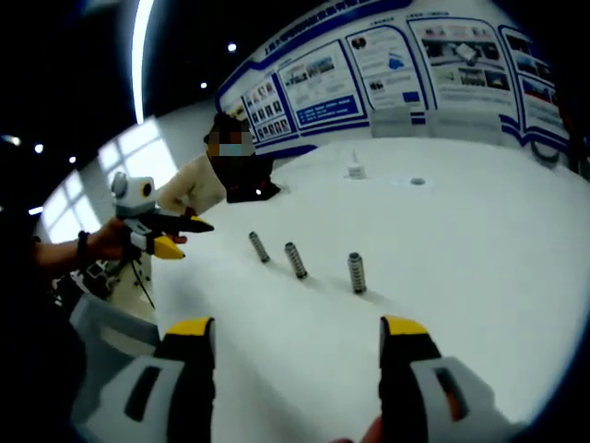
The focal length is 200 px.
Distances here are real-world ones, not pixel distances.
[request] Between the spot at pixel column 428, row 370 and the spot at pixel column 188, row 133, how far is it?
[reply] Straight-line distance, the spot at pixel column 188, row 133 to the spot at pixel column 428, row 370: 4.88 m.
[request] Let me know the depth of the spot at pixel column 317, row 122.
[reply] From the lens, the spot at pixel column 317, row 122 is about 2.42 m away.
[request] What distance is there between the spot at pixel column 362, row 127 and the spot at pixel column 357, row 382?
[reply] The actual distance between the spot at pixel column 362, row 127 and the spot at pixel column 357, row 382 is close to 2.45 m.
